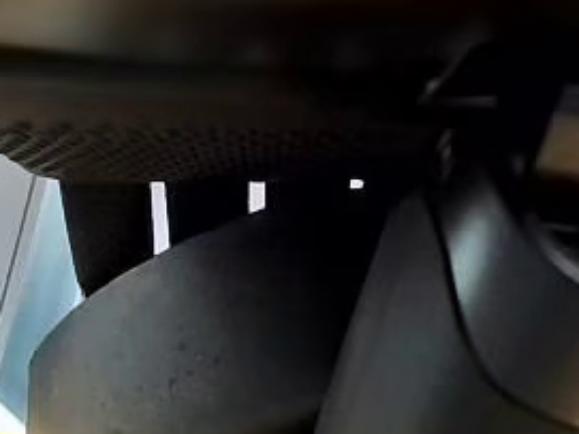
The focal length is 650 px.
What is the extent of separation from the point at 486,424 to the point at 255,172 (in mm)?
47

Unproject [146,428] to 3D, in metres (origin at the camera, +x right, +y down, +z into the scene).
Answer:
(-0.020, 0.030, 0.087)

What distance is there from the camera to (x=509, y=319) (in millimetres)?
47

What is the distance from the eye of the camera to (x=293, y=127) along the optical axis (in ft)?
0.21

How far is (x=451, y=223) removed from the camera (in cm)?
5.4

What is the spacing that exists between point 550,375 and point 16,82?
0.05 metres

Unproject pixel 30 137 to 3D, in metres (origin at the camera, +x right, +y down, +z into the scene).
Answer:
(-0.029, -0.009, 0.074)

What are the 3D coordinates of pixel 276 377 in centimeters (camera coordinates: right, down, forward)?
(-0.2, 2.0, 8.0)

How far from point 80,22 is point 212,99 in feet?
0.04

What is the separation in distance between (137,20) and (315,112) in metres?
0.02

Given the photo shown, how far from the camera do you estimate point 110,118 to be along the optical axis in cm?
6.4

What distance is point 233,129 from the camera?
0.07 meters

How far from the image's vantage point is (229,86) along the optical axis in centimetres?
5.7

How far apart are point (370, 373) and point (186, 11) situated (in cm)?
3.4

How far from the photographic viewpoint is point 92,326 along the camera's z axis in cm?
10.6

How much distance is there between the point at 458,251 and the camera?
5.2cm

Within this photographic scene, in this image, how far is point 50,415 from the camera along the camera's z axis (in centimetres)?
10.1
